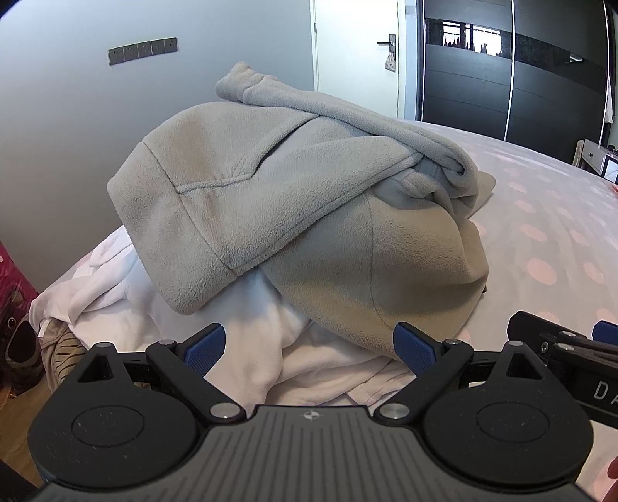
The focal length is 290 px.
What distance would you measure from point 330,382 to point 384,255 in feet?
0.460

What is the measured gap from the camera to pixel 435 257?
29.1 cm

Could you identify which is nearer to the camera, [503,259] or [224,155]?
[224,155]

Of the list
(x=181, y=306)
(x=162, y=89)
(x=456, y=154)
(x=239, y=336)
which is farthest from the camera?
(x=162, y=89)

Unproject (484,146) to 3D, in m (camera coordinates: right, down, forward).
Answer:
(0.747, -0.486, 1.015)

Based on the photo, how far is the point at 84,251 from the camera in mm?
1103

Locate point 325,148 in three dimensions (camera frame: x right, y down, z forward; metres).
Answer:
(0.014, -0.110, 0.274)

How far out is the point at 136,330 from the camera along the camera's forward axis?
286 millimetres

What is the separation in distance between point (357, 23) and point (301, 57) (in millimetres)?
560

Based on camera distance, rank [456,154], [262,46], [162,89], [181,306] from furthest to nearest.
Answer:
1. [262,46]
2. [162,89]
3. [456,154]
4. [181,306]

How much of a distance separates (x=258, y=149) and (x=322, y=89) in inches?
96.13

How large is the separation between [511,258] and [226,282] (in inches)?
18.73

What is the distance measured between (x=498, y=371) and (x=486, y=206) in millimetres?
646

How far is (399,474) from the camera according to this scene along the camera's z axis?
41mm

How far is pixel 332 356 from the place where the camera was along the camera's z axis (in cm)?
28.8

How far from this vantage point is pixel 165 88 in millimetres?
1146

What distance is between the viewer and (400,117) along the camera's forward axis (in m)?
2.100

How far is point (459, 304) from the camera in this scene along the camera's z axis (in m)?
0.333

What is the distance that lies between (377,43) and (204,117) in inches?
88.14

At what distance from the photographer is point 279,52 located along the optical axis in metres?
1.713

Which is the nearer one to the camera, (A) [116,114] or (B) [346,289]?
(B) [346,289]

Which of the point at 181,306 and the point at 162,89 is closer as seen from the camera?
the point at 181,306

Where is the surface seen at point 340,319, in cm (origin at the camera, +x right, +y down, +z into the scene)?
(2.9, 5.9, 28.2)
